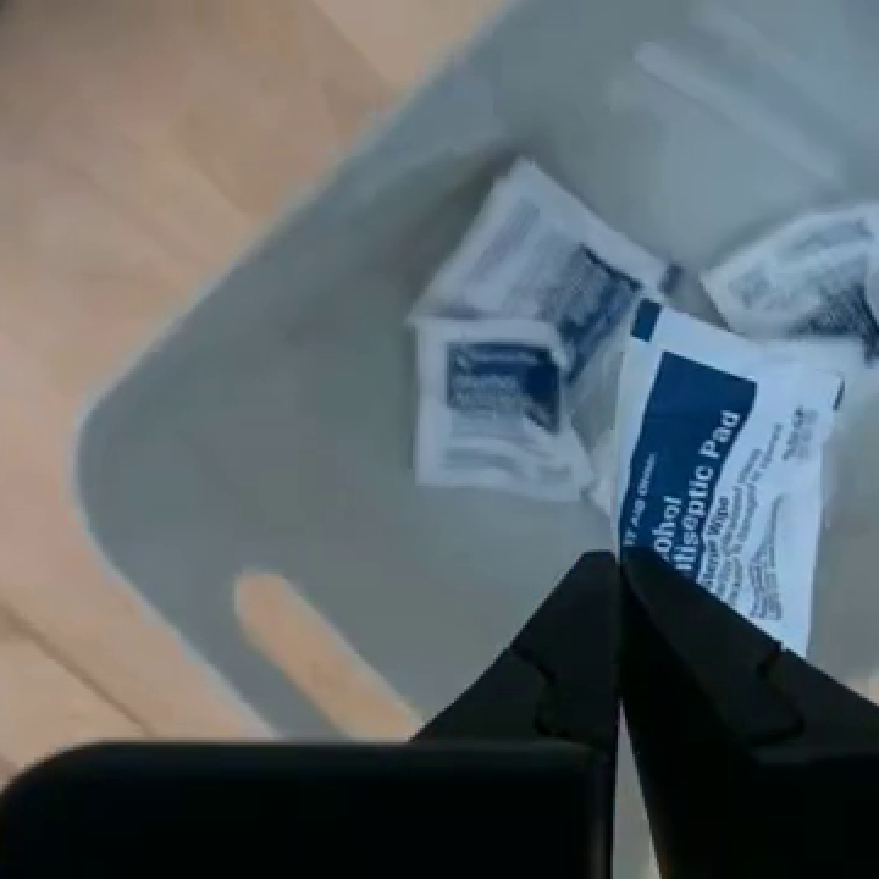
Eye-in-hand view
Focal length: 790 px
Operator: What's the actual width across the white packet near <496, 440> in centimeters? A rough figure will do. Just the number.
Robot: 4
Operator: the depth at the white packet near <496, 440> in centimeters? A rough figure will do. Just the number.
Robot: 19
